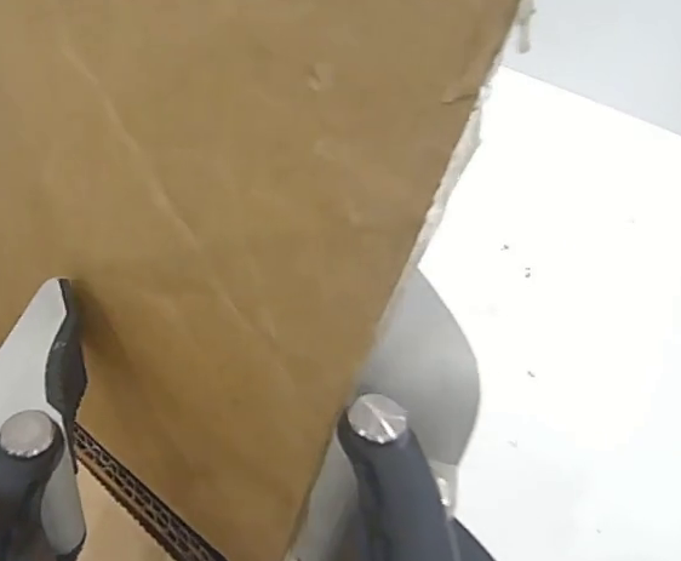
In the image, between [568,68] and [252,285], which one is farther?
[568,68]

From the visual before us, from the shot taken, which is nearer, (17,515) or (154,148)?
(17,515)

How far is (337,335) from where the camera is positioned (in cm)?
8.7

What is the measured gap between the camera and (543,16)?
1555 millimetres

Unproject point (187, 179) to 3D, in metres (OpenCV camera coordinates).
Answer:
(-0.027, -0.017, 0.096)

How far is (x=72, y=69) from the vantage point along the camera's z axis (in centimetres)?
10.1

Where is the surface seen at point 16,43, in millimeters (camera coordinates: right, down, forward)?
(-64, -47, 104)

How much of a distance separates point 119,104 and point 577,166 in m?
0.369

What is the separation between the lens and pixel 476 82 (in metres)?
0.069

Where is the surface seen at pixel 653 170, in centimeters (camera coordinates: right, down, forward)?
(19.4, -6.9, 41.2)

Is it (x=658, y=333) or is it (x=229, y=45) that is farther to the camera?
(x=658, y=333)

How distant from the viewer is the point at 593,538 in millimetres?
284

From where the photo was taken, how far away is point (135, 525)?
0.142 m

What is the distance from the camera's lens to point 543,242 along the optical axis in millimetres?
377

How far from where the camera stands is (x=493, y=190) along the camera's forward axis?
40.1cm

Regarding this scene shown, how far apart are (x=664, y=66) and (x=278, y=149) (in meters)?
1.609

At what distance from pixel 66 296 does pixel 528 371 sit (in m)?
0.269

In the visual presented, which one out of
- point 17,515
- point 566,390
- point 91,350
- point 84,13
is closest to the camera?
point 17,515

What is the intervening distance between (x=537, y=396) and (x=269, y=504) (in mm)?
243

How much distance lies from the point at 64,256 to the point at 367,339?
2.92 inches

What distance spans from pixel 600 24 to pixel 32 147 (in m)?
1.679

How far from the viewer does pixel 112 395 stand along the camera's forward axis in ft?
0.422

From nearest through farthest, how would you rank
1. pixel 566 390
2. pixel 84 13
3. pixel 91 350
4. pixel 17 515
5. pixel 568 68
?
1. pixel 17 515
2. pixel 84 13
3. pixel 91 350
4. pixel 566 390
5. pixel 568 68
